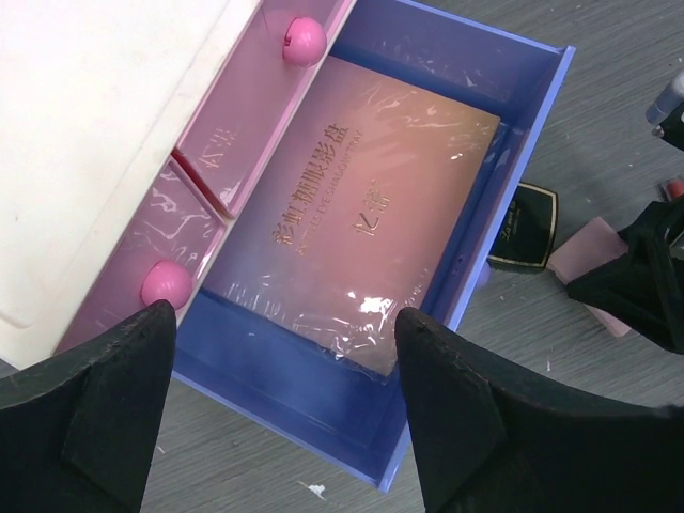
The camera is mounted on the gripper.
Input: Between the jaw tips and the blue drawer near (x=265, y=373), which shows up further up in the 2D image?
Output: the jaw tips
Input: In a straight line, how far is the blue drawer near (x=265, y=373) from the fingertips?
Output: about 132 millimetres
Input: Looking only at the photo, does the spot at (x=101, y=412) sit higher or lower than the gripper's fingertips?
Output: lower
